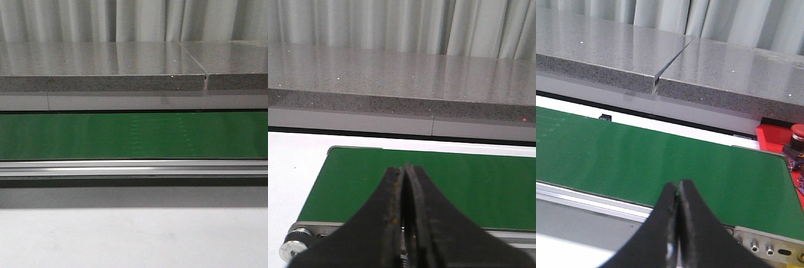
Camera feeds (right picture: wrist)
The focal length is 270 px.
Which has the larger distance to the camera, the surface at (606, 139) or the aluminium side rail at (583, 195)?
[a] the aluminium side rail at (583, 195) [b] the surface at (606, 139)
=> b
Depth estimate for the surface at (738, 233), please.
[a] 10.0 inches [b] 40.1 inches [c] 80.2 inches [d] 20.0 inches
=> a
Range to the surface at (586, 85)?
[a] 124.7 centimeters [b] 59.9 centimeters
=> b
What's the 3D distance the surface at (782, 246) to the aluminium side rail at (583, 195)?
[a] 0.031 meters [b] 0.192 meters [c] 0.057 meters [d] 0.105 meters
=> b
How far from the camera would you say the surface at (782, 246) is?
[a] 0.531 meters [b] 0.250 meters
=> b
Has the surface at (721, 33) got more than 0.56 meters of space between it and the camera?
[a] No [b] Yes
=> b
